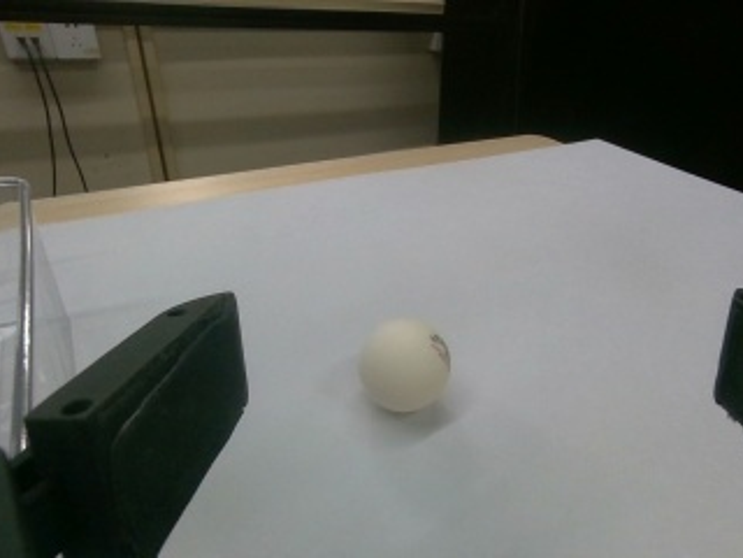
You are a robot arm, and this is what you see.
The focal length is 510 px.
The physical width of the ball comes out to 4 cm.
